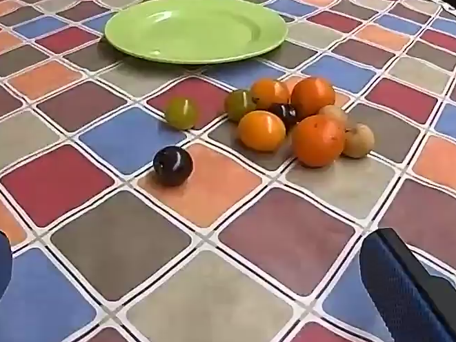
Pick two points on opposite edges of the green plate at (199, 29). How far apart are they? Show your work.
Real size ≈ 21.8 cm
Opposite edges: (105, 29), (287, 29)
Size in pixels = 287 - 105 = 182 px
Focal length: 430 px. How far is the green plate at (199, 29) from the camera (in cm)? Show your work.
Distance = focal length · real size / size in pixels = 430 · 21.8 / 182 = 51.5 cm
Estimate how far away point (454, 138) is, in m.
0.33
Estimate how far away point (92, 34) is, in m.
0.54
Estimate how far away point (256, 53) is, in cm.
43.2
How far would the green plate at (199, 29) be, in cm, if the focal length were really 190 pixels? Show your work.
Distance = focal length · real size / size in pixels = 190 · 21.8 / 182 = 22.8 cm
